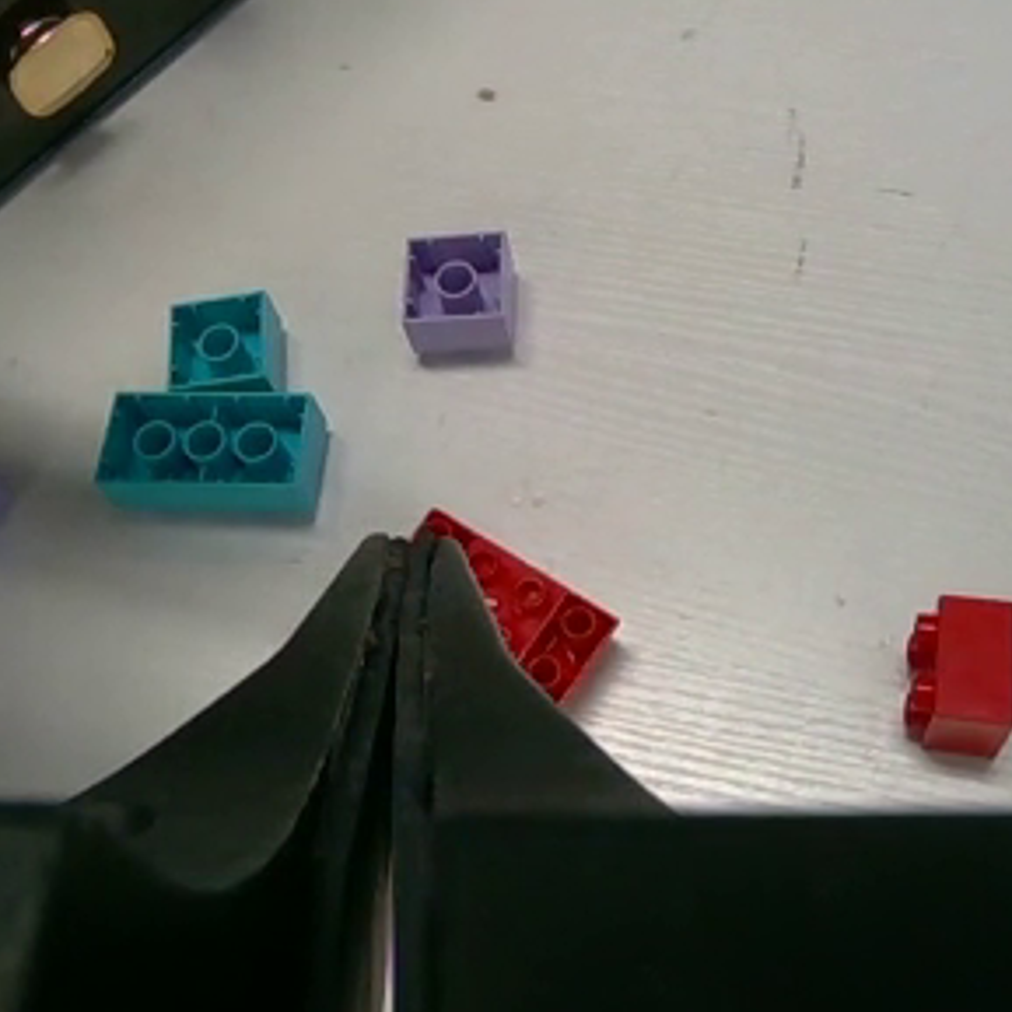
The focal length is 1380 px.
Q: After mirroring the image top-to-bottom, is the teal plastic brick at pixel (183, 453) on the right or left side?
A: left
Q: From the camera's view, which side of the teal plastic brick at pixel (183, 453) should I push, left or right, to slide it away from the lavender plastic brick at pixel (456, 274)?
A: right
